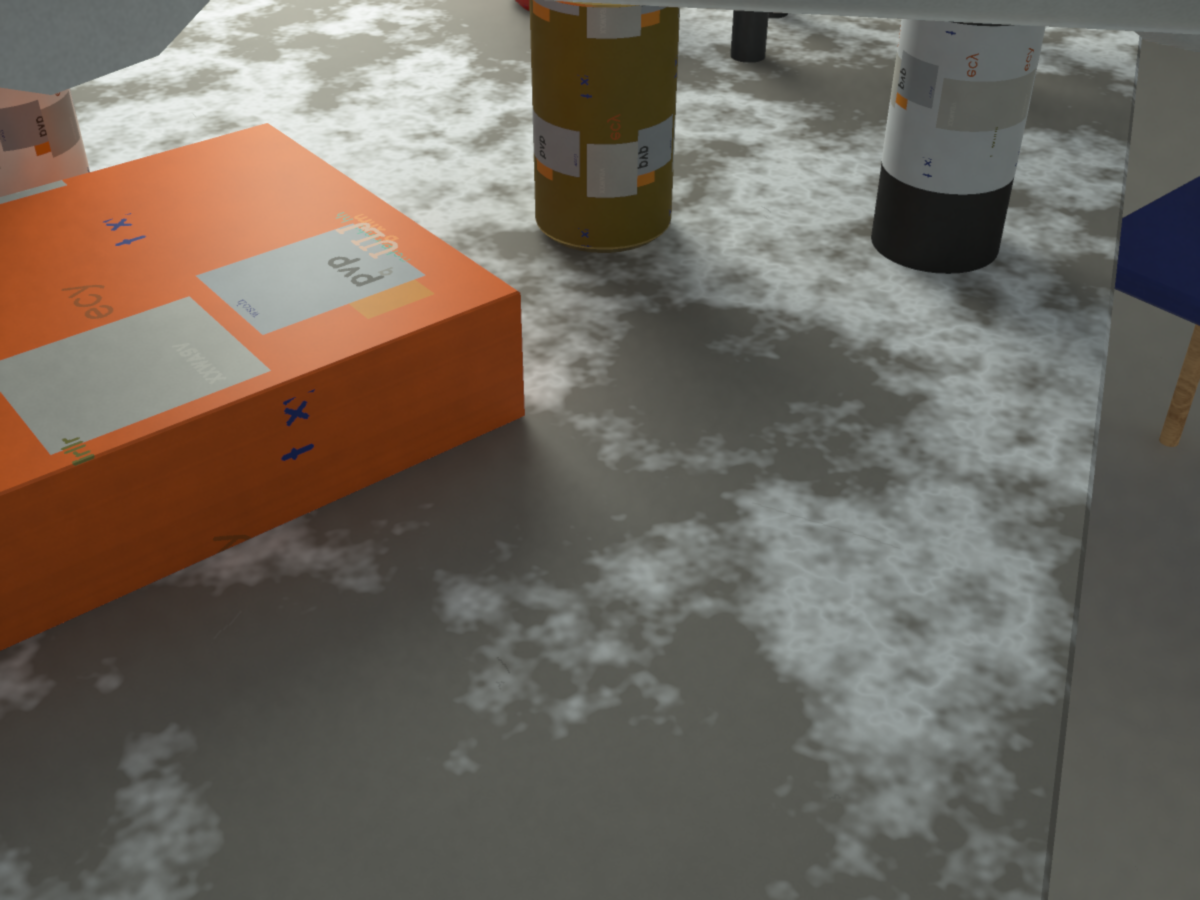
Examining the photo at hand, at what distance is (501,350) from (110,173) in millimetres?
200

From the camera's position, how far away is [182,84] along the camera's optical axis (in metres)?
0.793

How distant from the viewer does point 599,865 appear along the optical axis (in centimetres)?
36.0

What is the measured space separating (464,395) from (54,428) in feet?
0.472

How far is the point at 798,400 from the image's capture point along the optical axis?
53.5 centimetres

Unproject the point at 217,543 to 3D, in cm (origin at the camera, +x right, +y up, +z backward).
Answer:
(-13.0, -3.2, -45.7)

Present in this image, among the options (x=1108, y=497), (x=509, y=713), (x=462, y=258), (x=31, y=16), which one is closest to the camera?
(x=31, y=16)

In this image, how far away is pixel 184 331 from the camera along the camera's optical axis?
0.467 meters

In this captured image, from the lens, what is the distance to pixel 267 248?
515 mm

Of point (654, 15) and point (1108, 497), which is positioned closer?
point (654, 15)

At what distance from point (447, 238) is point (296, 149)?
3.41 inches

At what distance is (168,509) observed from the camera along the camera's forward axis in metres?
0.437

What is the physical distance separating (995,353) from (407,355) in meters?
0.251

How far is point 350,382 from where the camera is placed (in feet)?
1.510

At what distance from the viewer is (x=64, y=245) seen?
517 millimetres

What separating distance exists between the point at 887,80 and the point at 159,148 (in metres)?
0.421

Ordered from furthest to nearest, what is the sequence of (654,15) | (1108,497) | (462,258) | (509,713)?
(1108,497) → (654,15) → (462,258) → (509,713)

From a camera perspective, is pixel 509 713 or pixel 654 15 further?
pixel 654 15

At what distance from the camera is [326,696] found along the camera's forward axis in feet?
1.338

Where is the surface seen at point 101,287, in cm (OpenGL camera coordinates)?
(-18.2, 5.9, -49.1)

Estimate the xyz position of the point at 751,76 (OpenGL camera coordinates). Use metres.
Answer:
(0.091, 0.225, -0.808)

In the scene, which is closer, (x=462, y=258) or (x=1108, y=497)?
(x=462, y=258)

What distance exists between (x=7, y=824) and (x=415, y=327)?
0.665ft
